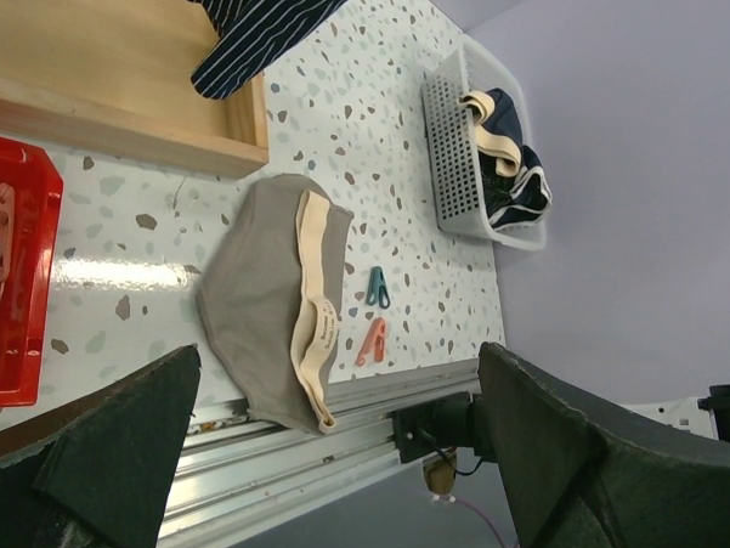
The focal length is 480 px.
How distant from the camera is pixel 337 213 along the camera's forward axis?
596mm

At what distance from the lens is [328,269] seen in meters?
0.573

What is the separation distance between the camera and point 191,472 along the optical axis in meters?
0.412

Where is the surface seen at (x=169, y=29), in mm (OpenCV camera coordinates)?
(-194, -242, 467)

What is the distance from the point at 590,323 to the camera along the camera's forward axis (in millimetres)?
852

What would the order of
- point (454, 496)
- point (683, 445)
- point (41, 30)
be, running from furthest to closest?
point (454, 496) > point (41, 30) > point (683, 445)

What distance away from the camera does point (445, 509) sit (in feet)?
2.229

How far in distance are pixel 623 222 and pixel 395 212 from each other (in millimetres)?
422

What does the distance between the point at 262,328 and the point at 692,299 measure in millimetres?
686

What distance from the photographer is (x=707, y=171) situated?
2.466 feet

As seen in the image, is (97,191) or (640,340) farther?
(640,340)

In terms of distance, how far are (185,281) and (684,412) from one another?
0.521 meters

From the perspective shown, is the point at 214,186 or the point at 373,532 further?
the point at 373,532

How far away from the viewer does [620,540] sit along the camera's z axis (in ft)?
0.233

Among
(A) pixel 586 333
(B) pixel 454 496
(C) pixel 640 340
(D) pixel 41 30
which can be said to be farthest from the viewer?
(A) pixel 586 333

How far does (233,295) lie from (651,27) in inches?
33.44

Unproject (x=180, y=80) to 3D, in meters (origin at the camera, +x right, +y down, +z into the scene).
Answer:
(-0.183, -0.191, 0.467)

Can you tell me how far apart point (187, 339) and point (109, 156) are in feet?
0.570

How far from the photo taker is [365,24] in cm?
74.8

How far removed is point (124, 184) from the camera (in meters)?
0.413

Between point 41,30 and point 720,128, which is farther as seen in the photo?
point 720,128

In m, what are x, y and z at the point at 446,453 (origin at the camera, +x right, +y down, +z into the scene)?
(0.118, 0.260, 0.682)

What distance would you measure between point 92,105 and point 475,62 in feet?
2.184
